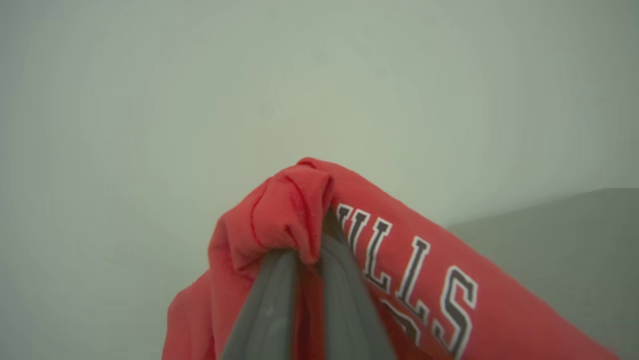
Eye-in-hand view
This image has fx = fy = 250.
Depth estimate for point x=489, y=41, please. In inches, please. 16.8 in
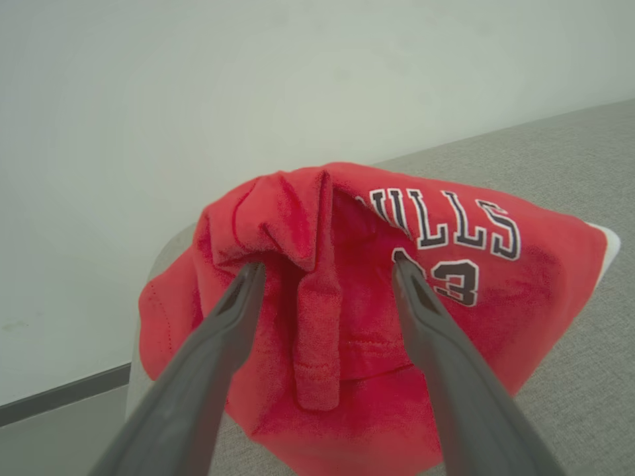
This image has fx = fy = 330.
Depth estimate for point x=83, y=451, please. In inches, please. 19.3 in
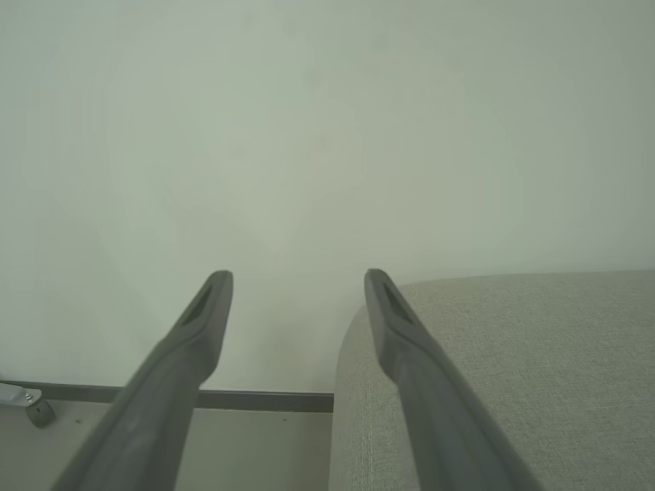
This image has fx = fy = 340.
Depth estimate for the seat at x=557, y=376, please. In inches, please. 10.1 in
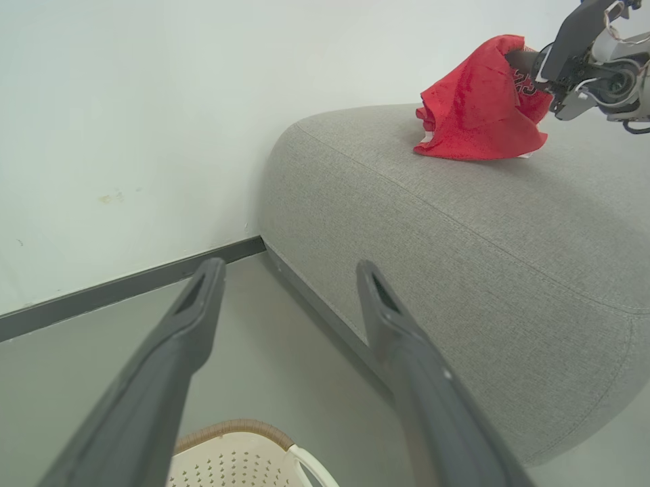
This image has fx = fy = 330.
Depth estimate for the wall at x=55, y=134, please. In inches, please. 14.9 in
